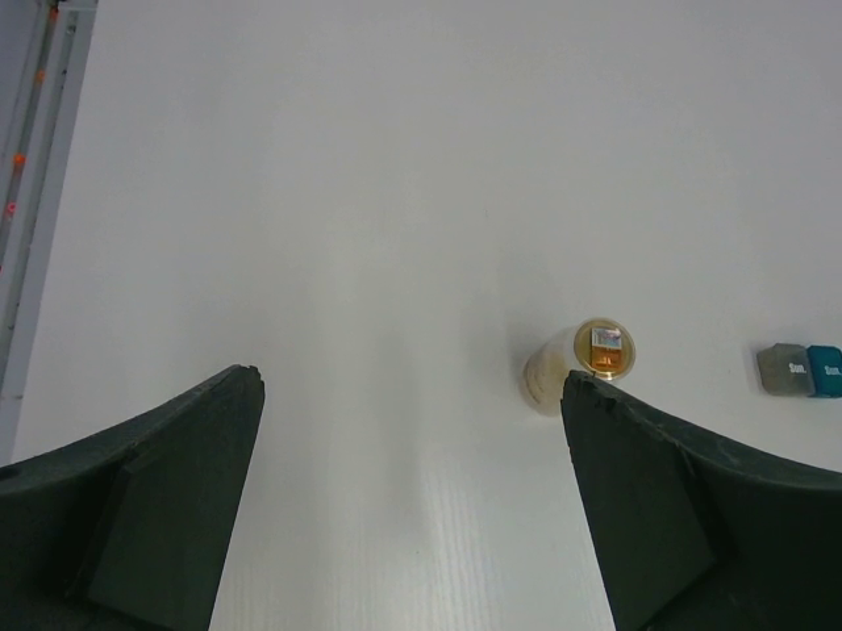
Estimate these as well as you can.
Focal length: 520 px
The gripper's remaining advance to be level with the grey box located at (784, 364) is 13.7 cm.
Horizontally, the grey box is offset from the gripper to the right.
